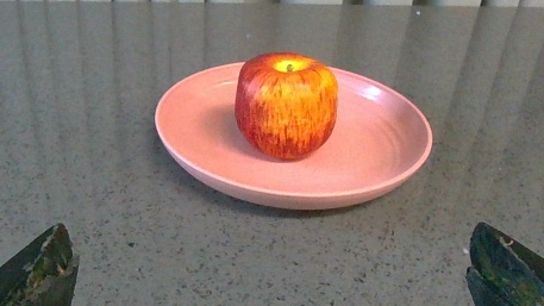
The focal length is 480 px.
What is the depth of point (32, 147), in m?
0.355
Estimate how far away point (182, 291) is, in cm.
23.8
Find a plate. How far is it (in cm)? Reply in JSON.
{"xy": [377, 147], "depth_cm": 34.7}
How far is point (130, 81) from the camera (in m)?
0.460
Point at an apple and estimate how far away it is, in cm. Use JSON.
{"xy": [285, 106], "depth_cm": 29.7}
